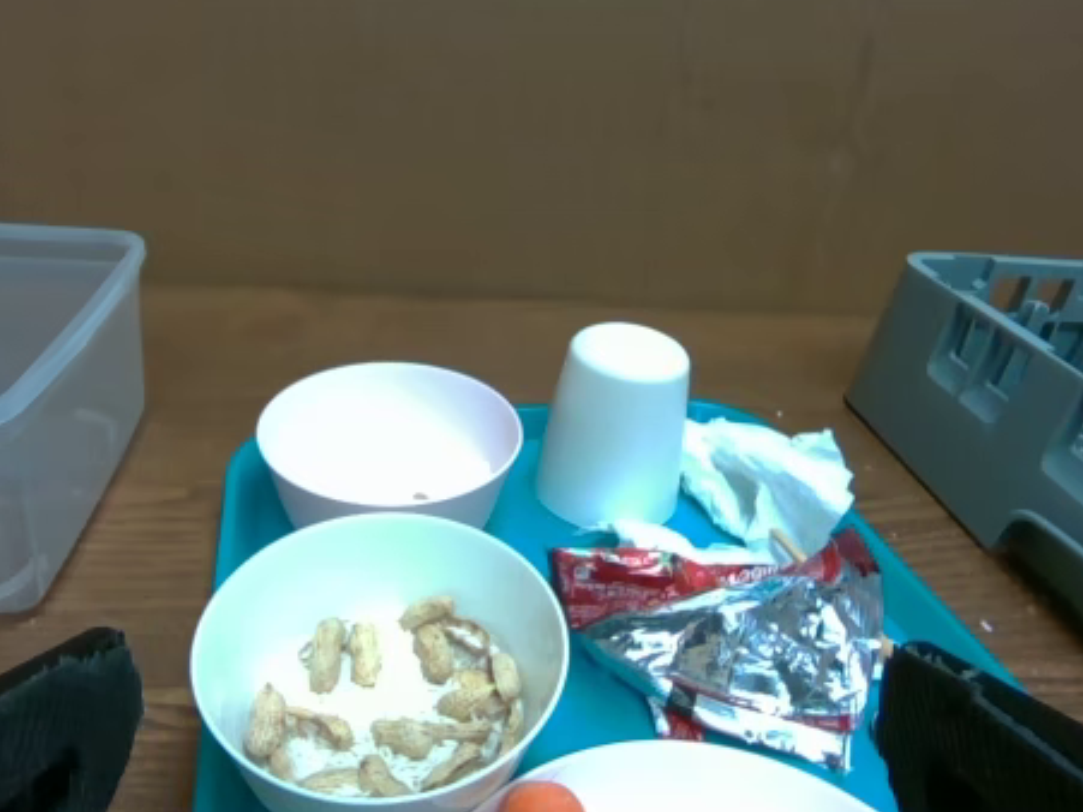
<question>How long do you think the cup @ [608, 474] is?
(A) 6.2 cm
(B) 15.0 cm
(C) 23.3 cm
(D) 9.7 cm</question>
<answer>(D) 9.7 cm</answer>
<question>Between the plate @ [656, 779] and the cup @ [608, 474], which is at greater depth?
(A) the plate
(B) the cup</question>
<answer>(B) the cup</answer>
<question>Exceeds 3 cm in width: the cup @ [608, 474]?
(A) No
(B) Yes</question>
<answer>(B) Yes</answer>
